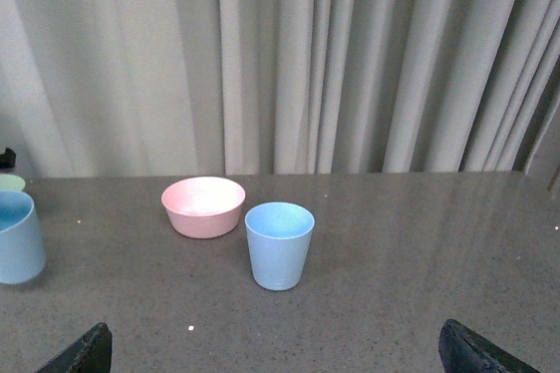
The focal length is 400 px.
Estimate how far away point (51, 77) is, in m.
0.644
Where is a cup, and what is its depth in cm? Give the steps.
Location: (279, 227)
Edges: (280, 202), (280, 290)
Size in the image = 290 − 202 = 88 px
Physical size ≈ 10.5 cm
Distance = focal length × physical size ÷ size in the image = 400 × 10.5 ÷ 88 = 47.7 cm
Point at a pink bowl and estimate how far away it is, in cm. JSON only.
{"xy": [202, 205], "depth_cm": 63.0}
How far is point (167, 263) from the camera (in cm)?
51.5
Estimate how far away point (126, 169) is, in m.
0.758
